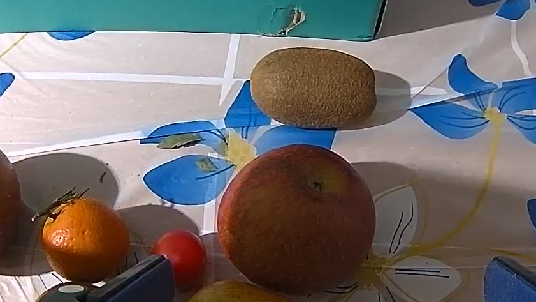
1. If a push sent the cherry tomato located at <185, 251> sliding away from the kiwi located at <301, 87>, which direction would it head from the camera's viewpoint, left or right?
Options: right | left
left
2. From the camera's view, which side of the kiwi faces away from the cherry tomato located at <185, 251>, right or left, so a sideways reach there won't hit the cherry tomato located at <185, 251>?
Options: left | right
right
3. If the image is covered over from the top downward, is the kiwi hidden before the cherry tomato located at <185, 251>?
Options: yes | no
yes
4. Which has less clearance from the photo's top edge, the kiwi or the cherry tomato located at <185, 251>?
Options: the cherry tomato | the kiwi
the kiwi
